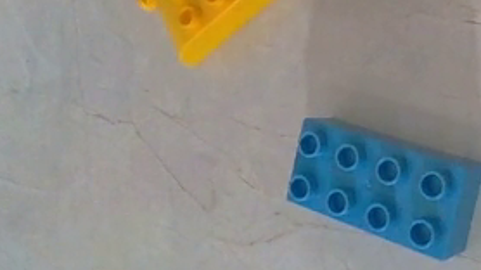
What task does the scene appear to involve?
Handling toy building bricks
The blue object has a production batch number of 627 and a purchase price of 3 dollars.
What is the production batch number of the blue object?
Batch number 627
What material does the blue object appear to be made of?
The blue object appears to be made of plastic.
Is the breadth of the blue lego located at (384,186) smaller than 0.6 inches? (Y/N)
N.
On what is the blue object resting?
The blue object is resting on a pale greyish surface with thin, crack-like lines.
